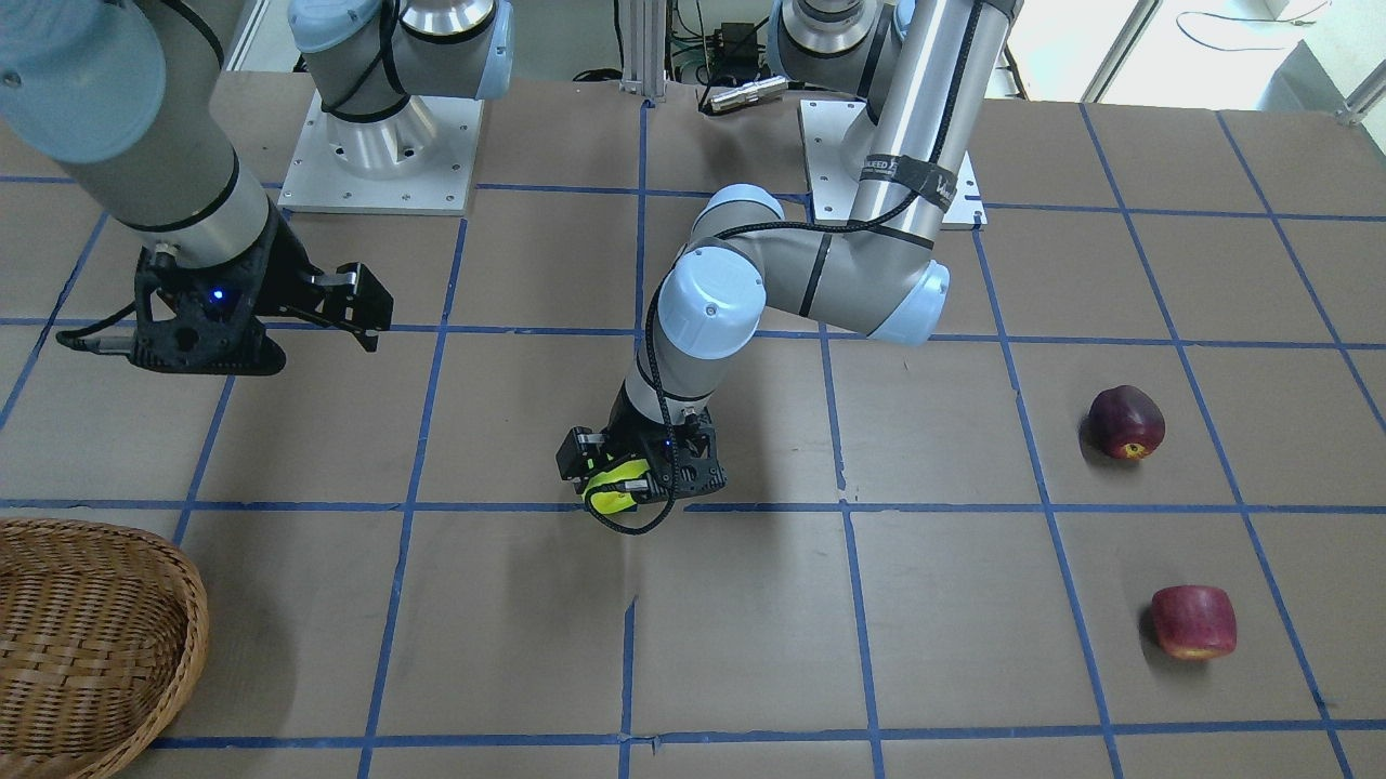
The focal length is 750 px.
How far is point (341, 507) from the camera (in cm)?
83.6
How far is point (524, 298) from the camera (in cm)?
99.3
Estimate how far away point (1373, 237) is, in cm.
111.3
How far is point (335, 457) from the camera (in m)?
0.866
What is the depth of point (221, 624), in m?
0.768
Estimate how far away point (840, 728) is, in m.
0.746
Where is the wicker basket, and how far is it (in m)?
(104, 629), 0.743 m
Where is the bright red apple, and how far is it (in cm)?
(1192, 622), 75.4 cm
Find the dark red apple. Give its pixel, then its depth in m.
(1121, 422), 0.865 m
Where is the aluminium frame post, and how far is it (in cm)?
(644, 21), 108.8 cm
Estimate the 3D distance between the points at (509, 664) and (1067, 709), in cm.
56.8
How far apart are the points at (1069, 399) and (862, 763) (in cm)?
51.4
